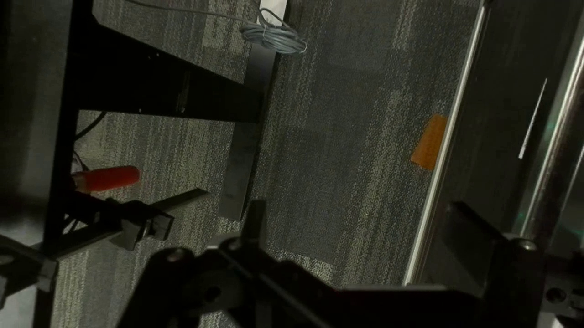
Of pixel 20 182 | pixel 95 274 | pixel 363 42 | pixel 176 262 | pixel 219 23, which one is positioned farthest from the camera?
pixel 95 274

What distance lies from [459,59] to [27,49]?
0.871 m

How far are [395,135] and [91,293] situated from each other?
3.603ft

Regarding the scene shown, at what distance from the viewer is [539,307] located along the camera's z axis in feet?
0.266

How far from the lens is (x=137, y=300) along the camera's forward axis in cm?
8.7

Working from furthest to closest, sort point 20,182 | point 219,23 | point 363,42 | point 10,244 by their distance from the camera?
point 219,23 > point 363,42 > point 20,182 > point 10,244

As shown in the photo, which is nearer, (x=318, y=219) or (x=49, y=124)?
(x=49, y=124)

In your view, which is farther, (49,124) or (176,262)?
(49,124)

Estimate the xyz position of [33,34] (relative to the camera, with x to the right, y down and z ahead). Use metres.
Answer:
(-0.149, -0.076, 0.192)

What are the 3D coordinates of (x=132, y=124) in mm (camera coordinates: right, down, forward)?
(-493, -129, 1024)

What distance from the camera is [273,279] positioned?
8.9 centimetres

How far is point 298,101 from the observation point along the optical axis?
91.1 centimetres

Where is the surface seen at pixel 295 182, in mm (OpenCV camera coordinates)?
(7, 47, 942)

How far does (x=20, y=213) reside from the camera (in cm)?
21.0

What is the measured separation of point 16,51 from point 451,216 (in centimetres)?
25.5

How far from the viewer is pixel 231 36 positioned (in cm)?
92.9

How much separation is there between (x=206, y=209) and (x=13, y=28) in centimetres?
84.8

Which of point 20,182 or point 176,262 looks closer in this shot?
point 176,262

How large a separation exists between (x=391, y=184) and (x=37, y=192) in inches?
31.82

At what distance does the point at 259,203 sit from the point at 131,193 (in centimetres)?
103.1

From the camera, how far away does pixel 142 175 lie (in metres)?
1.037

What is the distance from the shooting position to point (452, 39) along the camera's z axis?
0.825 meters

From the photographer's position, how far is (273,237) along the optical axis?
973mm
